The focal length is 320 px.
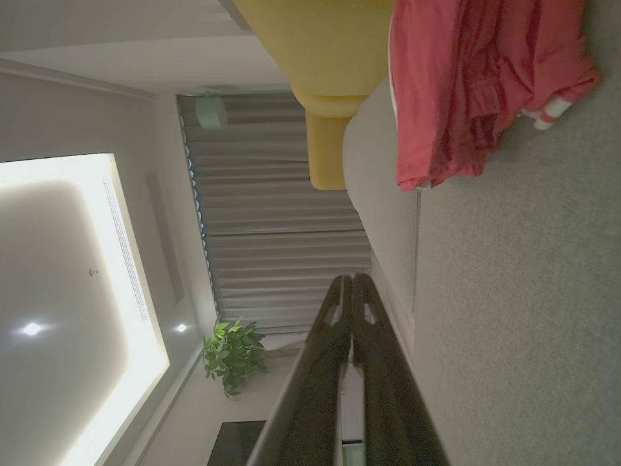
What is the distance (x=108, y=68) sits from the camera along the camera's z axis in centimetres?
235.3

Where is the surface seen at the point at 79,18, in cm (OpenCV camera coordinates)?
(-112.2, -104.6, 171.1)

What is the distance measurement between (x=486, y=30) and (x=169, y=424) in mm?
3879

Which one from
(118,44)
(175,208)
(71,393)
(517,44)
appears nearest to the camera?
(517,44)

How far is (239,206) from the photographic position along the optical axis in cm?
394.0

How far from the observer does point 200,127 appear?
146.30 inches

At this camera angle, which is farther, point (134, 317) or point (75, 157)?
point (134, 317)

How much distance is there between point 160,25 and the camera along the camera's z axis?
5.549ft

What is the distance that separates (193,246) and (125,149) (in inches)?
51.19

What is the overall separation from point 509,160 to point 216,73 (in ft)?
9.22

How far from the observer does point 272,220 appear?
3.96 meters

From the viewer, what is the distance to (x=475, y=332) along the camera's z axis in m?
0.22

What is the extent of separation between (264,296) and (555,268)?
4.22 metres

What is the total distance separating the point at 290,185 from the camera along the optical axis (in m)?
3.83

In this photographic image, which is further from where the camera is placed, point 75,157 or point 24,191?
point 75,157

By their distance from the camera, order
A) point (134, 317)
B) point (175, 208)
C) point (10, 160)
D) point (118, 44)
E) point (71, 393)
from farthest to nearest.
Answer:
1. point (175, 208)
2. point (134, 317)
3. point (71, 393)
4. point (10, 160)
5. point (118, 44)

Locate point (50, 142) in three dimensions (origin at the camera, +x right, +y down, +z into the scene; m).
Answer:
(-1.760, -0.608, 2.372)

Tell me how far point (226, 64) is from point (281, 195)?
1.73m

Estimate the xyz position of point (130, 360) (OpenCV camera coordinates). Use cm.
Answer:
(-173.3, 123.7, 317.2)

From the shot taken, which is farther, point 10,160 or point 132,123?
point 132,123

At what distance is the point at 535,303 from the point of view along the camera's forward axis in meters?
0.16

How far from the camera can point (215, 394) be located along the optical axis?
3412 mm

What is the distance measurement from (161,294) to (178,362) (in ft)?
2.89
